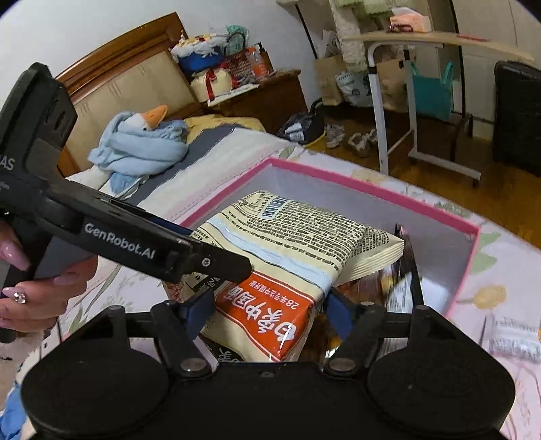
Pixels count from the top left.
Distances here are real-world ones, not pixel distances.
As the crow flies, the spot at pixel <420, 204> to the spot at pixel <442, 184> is 959 mm.
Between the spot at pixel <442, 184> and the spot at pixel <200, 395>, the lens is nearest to the spot at pixel <200, 395>.
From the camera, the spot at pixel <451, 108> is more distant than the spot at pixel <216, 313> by 790 mm.
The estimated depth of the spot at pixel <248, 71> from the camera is 1017 mm.
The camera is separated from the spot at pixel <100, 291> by 472 mm.
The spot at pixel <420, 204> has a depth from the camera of 206 mm.
